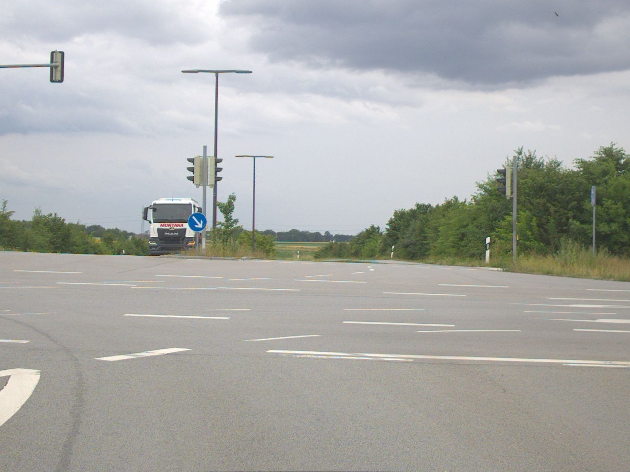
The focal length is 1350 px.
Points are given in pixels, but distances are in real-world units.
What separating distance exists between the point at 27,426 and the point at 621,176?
1677 inches

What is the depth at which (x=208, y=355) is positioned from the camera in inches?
539

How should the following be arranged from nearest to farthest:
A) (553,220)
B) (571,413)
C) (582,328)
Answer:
(571,413)
(582,328)
(553,220)

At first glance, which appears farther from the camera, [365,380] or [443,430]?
[365,380]

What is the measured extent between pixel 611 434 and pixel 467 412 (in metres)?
1.26

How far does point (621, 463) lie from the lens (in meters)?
8.52

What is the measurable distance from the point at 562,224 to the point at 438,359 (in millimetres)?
34505

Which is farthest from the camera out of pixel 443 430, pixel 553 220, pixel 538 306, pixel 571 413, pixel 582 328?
pixel 553 220

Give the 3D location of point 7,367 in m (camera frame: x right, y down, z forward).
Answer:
(-2.80, 1.19, 12.25)

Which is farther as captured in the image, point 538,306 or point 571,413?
point 538,306

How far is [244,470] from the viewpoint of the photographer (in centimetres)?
797

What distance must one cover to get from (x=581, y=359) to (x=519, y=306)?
7.69 metres

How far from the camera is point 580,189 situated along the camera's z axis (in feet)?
159

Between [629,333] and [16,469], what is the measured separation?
1146 cm

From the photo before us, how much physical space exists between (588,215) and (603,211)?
621 millimetres

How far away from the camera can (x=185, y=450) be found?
8.55 meters

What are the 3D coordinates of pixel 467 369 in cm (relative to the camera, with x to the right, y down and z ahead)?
(151, 131, 1339)

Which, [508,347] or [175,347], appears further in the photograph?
[508,347]

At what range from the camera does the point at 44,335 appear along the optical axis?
15008 mm

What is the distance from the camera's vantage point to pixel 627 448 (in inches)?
356

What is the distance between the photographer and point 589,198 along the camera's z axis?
159 feet

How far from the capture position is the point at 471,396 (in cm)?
1156

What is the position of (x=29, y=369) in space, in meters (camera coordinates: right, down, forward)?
(-2.58, 1.20, 12.15)
